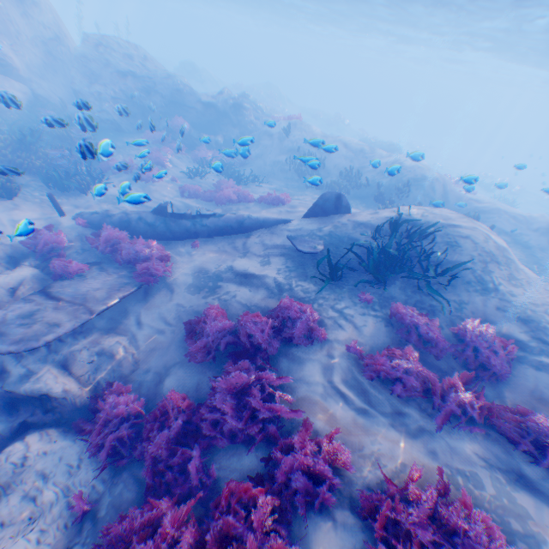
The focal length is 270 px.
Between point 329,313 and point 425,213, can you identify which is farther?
point 425,213

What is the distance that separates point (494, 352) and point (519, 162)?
85.5 m

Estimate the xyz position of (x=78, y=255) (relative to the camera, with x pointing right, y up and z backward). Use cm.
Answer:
(-645, 64, -904)

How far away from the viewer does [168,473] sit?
176 inches

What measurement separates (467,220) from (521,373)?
5062 mm

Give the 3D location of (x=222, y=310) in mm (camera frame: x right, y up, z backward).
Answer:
(-1354, -951, -7160)

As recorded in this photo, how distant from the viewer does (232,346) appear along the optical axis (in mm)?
6504

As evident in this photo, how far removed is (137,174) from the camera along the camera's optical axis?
8.95 metres

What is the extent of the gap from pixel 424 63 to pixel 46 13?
60983mm

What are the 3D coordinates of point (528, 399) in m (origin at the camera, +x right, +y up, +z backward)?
(5.15, -2.53, -5.55)

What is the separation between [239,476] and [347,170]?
1778 cm

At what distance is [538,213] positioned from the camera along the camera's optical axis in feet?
103

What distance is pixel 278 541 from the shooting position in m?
3.33

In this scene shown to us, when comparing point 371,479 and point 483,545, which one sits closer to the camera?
point 483,545

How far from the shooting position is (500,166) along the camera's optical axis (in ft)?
169

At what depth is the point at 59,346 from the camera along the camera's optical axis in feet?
22.4

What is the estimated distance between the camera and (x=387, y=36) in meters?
38.1

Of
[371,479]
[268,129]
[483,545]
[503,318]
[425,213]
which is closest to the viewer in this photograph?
[483,545]

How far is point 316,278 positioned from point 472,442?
4.46 m

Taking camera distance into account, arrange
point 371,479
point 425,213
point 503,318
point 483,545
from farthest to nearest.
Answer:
point 425,213, point 503,318, point 371,479, point 483,545

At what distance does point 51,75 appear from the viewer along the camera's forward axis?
59.8 ft

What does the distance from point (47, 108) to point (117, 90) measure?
425cm

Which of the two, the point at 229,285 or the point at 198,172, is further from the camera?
the point at 198,172
